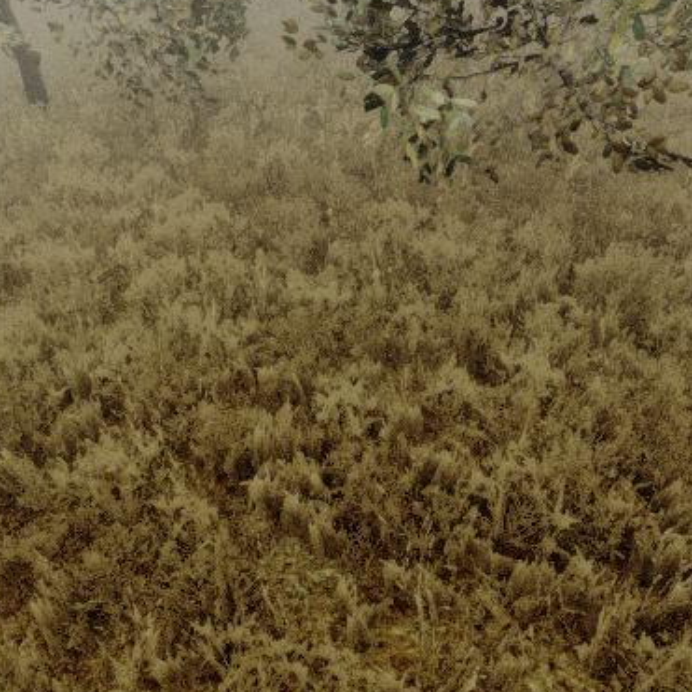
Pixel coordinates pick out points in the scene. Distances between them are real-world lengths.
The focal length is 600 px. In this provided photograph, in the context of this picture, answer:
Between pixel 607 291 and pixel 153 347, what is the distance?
365 centimetres

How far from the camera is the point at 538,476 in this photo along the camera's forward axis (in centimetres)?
339

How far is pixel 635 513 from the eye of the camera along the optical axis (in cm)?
356

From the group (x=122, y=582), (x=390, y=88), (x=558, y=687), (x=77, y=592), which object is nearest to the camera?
(x=558, y=687)

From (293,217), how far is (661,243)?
3.58 m

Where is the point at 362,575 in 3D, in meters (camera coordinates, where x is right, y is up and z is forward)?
(0.08, -1.34, 3.37)

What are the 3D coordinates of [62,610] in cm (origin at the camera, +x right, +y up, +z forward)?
(-153, -143, 293)

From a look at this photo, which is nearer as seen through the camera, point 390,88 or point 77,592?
point 77,592

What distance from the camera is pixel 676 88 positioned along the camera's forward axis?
5.10 m

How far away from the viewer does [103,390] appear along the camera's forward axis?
435 centimetres

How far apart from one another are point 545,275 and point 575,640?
10.5 feet

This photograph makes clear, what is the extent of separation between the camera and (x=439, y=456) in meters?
3.77

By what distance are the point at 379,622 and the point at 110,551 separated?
5.11ft

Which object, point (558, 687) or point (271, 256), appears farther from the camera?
point (271, 256)

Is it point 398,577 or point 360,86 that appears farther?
point 360,86

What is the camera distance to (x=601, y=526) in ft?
10.4

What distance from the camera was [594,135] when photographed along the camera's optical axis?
5567 millimetres

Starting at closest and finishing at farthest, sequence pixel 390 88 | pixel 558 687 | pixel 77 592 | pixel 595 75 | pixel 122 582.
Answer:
1. pixel 558 687
2. pixel 77 592
3. pixel 122 582
4. pixel 390 88
5. pixel 595 75

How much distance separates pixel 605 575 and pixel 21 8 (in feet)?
98.5

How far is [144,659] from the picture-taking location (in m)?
2.69

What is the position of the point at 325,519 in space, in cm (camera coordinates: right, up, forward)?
(-13, -102, 339)

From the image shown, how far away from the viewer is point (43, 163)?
26.1 ft

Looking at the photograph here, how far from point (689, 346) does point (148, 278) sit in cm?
432
